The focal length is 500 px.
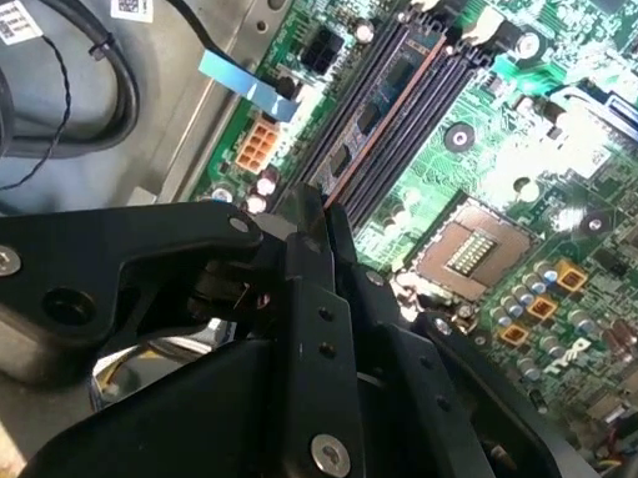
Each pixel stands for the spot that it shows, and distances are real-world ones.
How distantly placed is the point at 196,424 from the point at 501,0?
0.169m

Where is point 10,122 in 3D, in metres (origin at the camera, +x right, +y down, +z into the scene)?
(-0.111, -0.042, 0.170)

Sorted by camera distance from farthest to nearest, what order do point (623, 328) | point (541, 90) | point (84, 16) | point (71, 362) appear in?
point (623, 328)
point (541, 90)
point (84, 16)
point (71, 362)

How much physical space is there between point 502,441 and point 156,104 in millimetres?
170

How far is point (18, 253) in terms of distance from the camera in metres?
0.070

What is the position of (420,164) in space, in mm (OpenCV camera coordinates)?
(40, -30, 199)

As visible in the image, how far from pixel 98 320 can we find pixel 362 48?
0.455 feet

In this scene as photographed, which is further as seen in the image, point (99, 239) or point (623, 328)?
point (623, 328)

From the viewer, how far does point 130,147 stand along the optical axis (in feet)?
0.671

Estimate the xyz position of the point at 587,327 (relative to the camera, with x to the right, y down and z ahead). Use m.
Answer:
(0.126, 0.042, 0.236)

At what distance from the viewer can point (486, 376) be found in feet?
0.352

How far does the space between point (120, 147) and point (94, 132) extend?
0.039 feet

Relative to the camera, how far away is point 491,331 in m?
0.244

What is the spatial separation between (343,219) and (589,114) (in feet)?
0.358

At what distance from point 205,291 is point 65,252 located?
36 millimetres

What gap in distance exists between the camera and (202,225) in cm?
10.3

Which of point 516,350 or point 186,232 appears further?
point 516,350

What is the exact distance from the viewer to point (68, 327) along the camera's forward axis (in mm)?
64

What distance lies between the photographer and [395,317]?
0.113 metres

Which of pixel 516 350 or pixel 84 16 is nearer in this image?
pixel 84 16

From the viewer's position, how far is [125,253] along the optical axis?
8.2cm

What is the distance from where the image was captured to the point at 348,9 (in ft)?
0.552

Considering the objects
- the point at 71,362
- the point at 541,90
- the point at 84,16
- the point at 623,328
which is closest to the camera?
the point at 71,362
